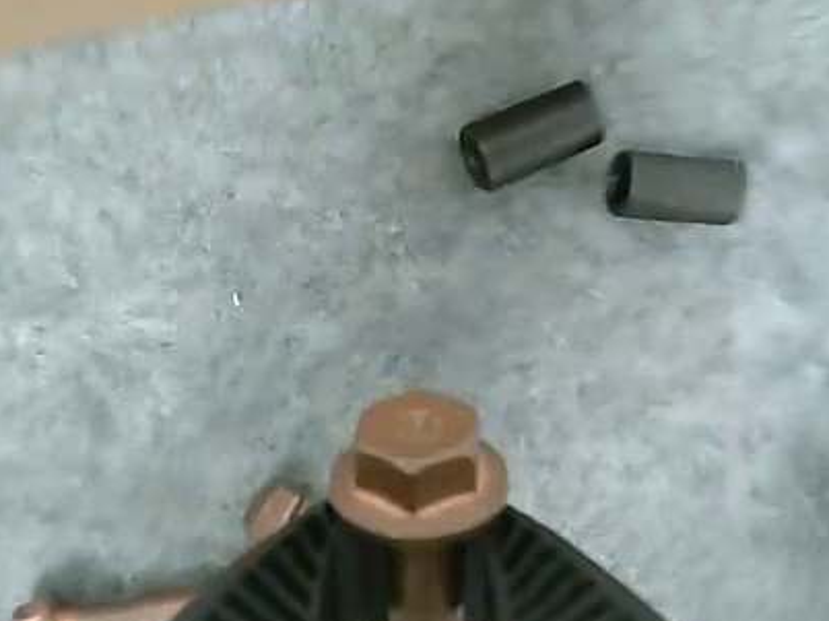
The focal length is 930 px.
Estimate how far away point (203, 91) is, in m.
0.233
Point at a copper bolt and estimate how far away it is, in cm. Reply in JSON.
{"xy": [417, 481], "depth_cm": 10.9}
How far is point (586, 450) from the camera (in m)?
0.265
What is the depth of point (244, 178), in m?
0.237
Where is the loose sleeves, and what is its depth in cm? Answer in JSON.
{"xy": [531, 135], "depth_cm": 23.8}
